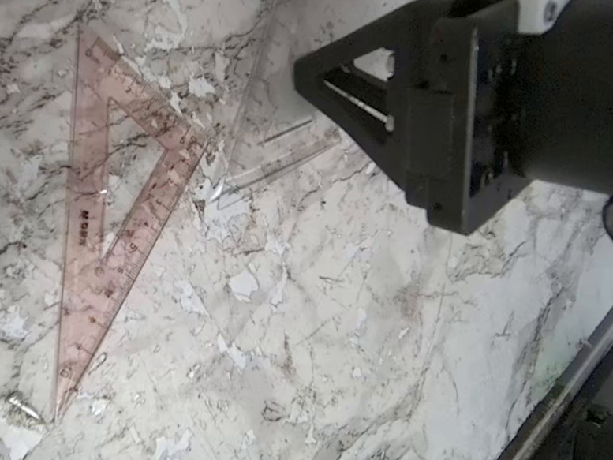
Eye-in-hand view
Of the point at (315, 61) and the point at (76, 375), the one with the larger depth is the point at (315, 61).
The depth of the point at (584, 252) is nineteen inches.
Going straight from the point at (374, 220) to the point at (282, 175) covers three inches.
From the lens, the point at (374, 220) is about twelve inches away.
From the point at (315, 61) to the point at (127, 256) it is four inches.
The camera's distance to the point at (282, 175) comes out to ten inches.
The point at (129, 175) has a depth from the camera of eight inches.
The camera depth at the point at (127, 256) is eight inches.
